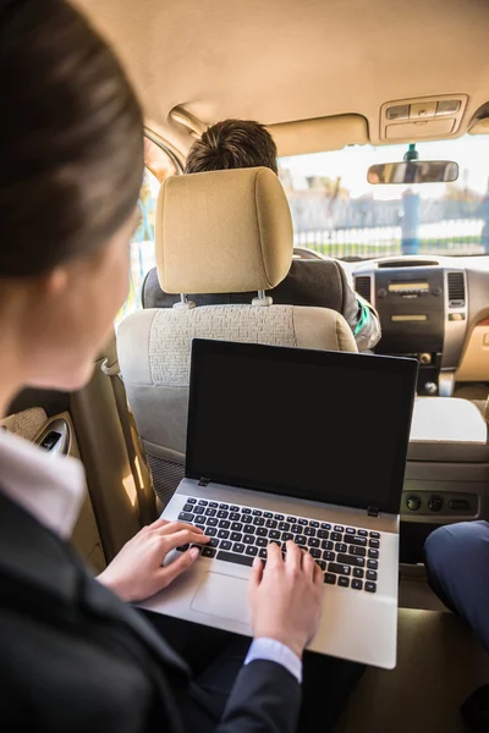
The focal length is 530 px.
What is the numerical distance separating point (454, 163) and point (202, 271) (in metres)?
2.07

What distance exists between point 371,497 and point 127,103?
2.88 ft

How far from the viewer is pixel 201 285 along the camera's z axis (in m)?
1.33

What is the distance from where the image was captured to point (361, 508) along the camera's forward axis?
1.11 m

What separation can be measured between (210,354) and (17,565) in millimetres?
814

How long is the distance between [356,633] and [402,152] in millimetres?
2601

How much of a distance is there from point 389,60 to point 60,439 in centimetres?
171

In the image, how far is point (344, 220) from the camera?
10.9 feet

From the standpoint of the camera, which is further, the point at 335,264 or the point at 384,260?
the point at 384,260

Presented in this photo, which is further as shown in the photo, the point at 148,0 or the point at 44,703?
the point at 148,0

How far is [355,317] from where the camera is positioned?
1.53 meters

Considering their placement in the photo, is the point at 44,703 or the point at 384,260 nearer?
the point at 44,703

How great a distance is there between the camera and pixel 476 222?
3229mm

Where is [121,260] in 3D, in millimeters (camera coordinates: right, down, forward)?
(-127, -109, 553)

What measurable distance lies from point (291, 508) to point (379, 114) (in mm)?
1946

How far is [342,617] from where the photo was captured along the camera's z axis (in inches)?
35.2

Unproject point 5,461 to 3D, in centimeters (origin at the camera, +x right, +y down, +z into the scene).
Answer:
(-22, 9, 49)

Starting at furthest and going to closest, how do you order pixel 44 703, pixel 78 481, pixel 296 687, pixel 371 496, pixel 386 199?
pixel 386 199 → pixel 371 496 → pixel 296 687 → pixel 78 481 → pixel 44 703

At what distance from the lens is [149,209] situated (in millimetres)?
2547

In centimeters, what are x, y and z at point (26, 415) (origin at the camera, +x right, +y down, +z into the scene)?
(-61, 14, 149)

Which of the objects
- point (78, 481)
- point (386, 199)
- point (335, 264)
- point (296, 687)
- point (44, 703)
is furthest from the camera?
point (386, 199)

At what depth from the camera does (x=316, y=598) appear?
0.88 m

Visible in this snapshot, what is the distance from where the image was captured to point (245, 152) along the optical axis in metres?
1.49
